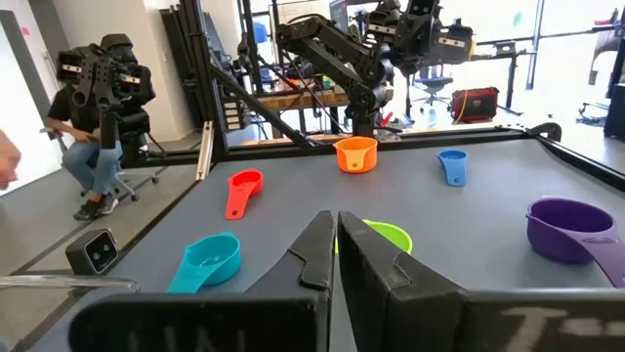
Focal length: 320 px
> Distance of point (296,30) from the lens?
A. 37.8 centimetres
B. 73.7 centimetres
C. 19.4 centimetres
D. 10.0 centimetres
B. 73.7 centimetres
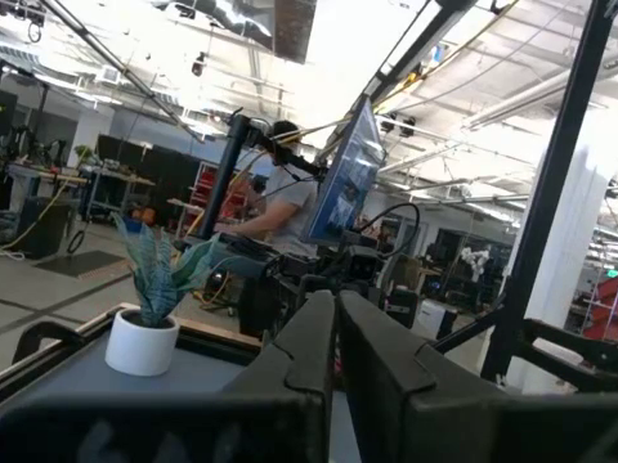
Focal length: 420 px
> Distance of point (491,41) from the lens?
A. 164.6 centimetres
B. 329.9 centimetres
B. 329.9 centimetres
